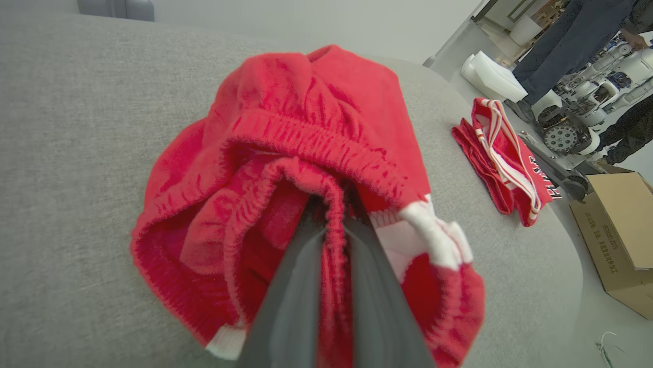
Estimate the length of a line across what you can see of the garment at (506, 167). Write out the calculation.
Physical span: about 14.8 cm
Edges: (471, 113), (537, 215)
Span in the image = sqrt((537 - 471)^2 + (215 - 113)^2) = 121 px
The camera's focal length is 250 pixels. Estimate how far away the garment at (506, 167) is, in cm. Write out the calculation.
Distance from the camera = focal length * physical span / span in the image = 250 * 14.8 / 121 = 30.6 cm
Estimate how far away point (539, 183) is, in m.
0.355
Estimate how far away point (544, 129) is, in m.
1.954
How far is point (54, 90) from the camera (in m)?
0.142
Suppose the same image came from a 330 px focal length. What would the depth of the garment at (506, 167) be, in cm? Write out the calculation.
Distance from the camera = focal length * physical span / span in the image = 330 * 14.8 / 121 = 40.4 cm
